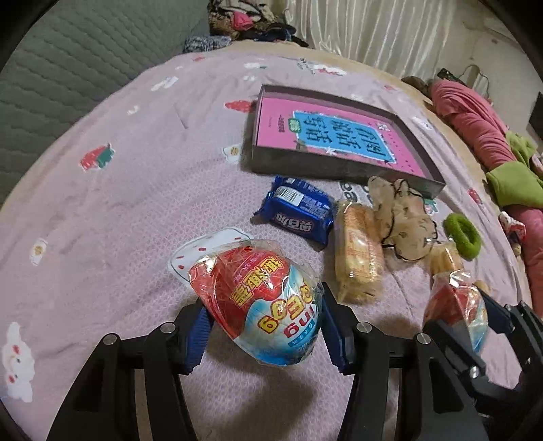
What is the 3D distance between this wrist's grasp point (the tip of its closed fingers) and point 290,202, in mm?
82

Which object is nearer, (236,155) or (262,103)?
(236,155)

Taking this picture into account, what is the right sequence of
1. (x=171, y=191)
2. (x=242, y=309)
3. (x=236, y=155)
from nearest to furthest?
(x=242, y=309) < (x=171, y=191) < (x=236, y=155)

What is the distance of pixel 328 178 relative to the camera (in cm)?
24.5

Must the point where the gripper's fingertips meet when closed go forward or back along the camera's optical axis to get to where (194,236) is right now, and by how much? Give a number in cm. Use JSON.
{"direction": "forward", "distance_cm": 4.0}

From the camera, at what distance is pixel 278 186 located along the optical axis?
20.8 centimetres

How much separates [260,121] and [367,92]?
422mm

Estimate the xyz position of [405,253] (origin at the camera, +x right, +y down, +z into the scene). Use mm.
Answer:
(127, 19, 164)

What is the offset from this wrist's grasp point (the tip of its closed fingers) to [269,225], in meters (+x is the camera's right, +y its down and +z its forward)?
(0.001, -0.041, 0.059)

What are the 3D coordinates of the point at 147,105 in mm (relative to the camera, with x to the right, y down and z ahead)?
(-235, -246, 301)

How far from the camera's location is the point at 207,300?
0.090 m

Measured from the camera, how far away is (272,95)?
34.7 cm

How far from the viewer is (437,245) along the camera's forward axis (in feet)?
0.553

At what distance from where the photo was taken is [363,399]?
0.137 ft

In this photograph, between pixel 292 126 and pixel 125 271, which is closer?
pixel 125 271

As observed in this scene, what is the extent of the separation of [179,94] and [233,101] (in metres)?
0.127

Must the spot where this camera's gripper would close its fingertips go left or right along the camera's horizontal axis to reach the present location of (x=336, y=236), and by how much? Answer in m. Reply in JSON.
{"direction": "right", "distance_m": 0.058}

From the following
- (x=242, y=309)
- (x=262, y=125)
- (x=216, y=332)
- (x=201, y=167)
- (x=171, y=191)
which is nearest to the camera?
(x=242, y=309)

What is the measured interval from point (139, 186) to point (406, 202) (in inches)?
11.18

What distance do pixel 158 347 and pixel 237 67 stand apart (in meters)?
0.646

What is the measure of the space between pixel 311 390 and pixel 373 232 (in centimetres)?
13.7

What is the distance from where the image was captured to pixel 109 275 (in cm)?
13.9

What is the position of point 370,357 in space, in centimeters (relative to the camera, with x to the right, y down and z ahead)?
(3.6, 4.4, 5.8)

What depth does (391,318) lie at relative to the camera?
5.71 inches

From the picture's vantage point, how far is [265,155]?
223mm

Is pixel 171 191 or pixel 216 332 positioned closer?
pixel 216 332

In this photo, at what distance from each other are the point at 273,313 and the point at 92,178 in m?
0.273
